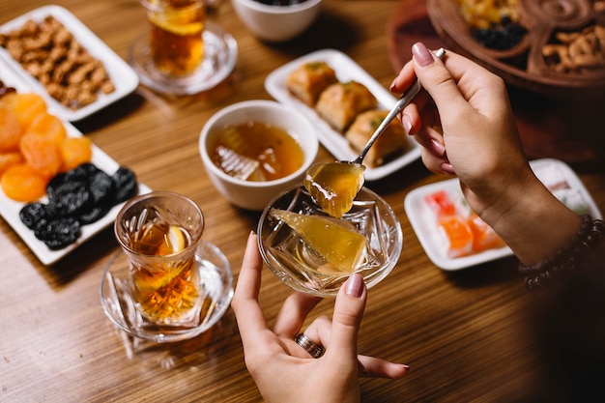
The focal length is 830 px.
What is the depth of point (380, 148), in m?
0.679
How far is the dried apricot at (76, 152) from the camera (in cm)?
65.1
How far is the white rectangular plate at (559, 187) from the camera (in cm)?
64.2
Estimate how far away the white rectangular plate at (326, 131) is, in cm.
73.1
